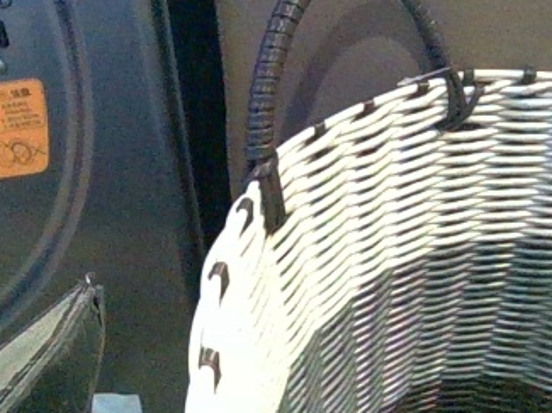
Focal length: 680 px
<question>How far laterally do the gripper fingers have to travel to be aligned with the basket at (x=444, y=238) (cm)? Reply in plain English.</question>
<answer>The off-center distance of the basket at (x=444, y=238) from the gripper centerline is 7.6 centimetres right.</answer>
<question>Whether the black handle at (x=269, y=75) is to the gripper's right. Write 1 for yes and 0 for no.</question>
<answer>0</answer>
<question>The black handle at (x=269, y=75): how far in front of the fingers, along the direction the hand points (cm)? Reply in plain English.</question>
<answer>Moving straight along its axis, the tool tip reaches the level of the black handle at (x=269, y=75) after 17.7 centimetres.</answer>
<question>Tell me whether the jaws would still fall short of the basket at (x=444, y=238) once pushed 20 centimetres along their axis. Write 1 for yes and 0 for no.</question>
<answer>1</answer>
